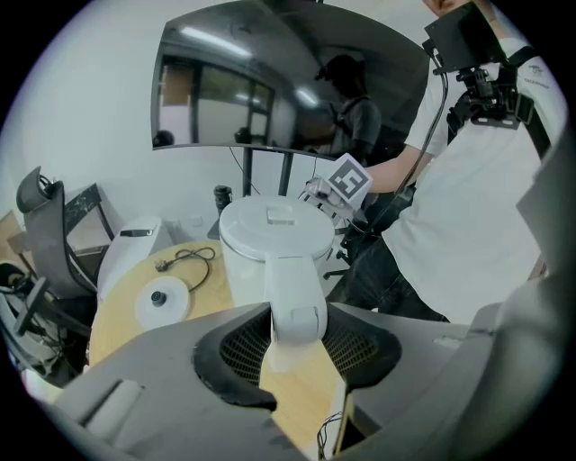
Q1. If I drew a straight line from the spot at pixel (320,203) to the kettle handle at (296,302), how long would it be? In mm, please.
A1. 204

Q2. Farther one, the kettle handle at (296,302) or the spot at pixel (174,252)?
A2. spot at pixel (174,252)

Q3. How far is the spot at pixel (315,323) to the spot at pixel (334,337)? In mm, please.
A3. 18

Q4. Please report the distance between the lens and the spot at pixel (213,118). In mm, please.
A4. 404

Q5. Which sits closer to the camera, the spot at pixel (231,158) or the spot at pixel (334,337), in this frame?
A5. spot at pixel (334,337)

